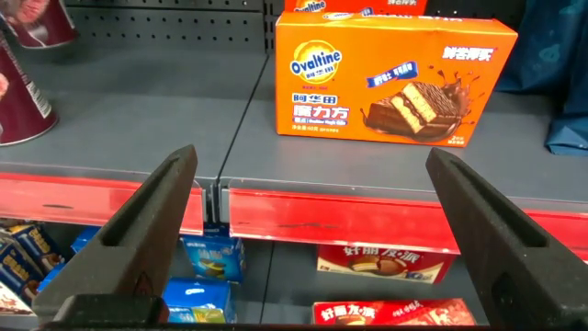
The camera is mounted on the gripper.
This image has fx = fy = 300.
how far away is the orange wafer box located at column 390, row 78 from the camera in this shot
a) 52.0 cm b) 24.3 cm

b

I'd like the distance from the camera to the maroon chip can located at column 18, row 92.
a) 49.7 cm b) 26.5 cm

b

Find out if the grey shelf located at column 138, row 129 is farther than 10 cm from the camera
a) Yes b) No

a

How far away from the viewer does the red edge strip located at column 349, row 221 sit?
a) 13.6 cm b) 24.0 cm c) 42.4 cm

b

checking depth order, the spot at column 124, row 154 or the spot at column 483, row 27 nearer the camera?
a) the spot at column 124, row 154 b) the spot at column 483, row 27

b

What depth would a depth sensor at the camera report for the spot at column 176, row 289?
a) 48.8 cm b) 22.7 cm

a

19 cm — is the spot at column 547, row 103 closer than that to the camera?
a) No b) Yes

a

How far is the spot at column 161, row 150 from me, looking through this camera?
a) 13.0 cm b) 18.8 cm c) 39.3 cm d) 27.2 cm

d

